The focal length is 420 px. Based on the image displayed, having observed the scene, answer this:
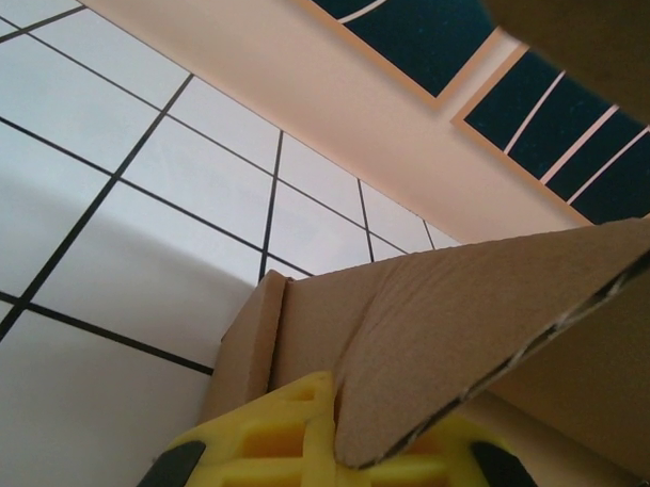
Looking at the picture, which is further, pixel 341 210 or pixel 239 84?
pixel 239 84

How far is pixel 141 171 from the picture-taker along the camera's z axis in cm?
26.0

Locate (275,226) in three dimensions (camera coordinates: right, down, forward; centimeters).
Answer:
(-3.6, -1.2, 30.9)

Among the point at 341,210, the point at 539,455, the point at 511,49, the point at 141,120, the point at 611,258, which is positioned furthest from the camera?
the point at 511,49

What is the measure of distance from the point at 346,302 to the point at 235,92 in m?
0.365

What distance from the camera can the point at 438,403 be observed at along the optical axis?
58 mm

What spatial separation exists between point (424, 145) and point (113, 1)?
348 mm

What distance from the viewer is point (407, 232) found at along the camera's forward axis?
0.450 m

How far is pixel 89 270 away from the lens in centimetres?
19.2

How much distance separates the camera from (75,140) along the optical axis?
24.4cm

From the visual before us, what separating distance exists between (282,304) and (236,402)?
48mm

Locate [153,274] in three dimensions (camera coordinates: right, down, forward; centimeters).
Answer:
(-8.6, 1.6, 21.2)

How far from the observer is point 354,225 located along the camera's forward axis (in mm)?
387

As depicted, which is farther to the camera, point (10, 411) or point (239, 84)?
point (239, 84)

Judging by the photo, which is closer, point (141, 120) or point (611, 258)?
point (611, 258)

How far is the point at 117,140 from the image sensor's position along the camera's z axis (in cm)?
26.7

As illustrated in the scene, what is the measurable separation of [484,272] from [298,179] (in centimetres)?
32.3

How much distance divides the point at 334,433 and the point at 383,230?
0.358 m

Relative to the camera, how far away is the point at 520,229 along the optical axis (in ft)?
1.876

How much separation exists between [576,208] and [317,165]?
367mm

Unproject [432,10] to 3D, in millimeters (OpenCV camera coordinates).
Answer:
(105, -228, 408)

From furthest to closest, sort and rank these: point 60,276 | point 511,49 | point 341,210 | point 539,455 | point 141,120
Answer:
1. point 511,49
2. point 341,210
3. point 141,120
4. point 539,455
5. point 60,276

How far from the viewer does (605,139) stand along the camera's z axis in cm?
49.7
